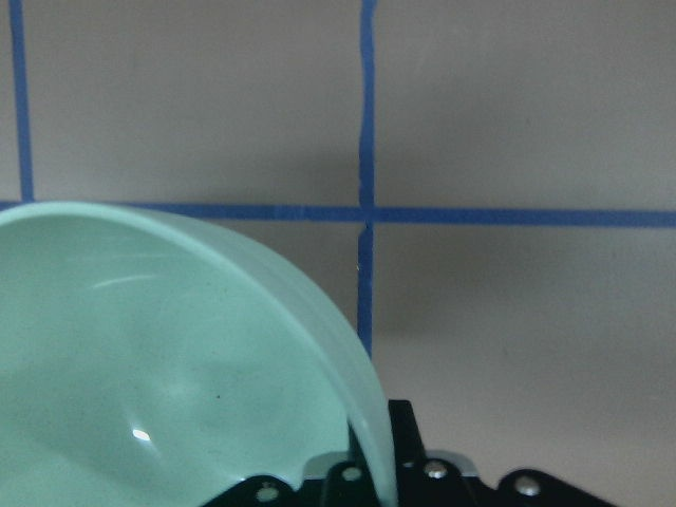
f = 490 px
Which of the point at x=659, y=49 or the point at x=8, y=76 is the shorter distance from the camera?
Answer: the point at x=659, y=49
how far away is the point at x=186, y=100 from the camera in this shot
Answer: 12.6 inches
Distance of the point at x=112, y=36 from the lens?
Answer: 12.7 inches
